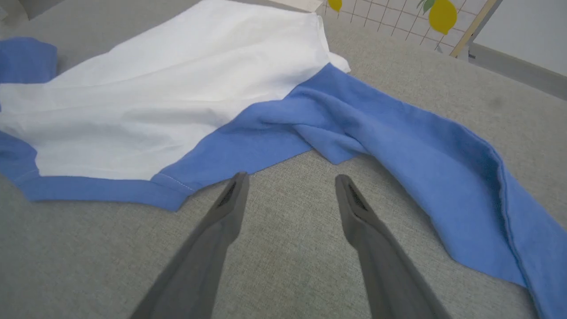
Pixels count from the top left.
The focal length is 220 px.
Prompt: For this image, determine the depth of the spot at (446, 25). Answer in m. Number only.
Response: 0.635

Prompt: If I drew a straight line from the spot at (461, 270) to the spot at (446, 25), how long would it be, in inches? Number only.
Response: 30.4

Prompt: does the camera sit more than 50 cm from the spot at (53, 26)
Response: no

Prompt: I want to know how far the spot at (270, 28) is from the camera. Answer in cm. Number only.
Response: 23.0

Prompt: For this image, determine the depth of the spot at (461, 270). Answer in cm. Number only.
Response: 14.7

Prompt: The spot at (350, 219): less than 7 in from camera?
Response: yes

